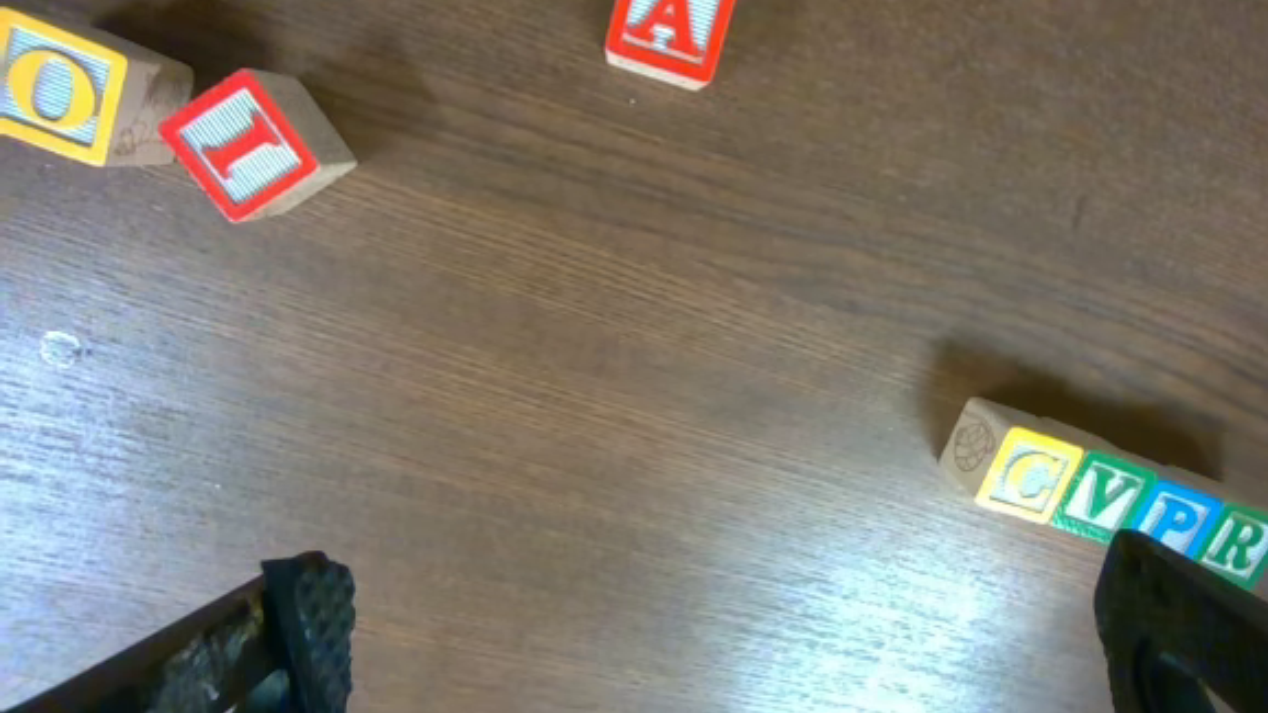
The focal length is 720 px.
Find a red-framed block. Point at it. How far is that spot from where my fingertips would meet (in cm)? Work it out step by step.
Where the fingertips would meet: at (695, 589), depth ~ 9.5 cm
Red-framed block: at (255, 141), depth ~ 18.6 cm
Ahead = object depth - fingertip depth = 18.6 - 9.5 = 9.1 cm
Right of the fingertips ~ -11.7 cm
Down from the fingertips ~ -8.5 cm
Straight-line distance = sqrt(ahead**2 + right**2 + down**2) = sqrt(9.1**2 + (-11.7)**2 + (-8.5)**2) = 17.1 cm
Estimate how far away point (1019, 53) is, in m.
0.23
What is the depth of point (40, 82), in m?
0.18
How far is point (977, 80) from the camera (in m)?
0.23
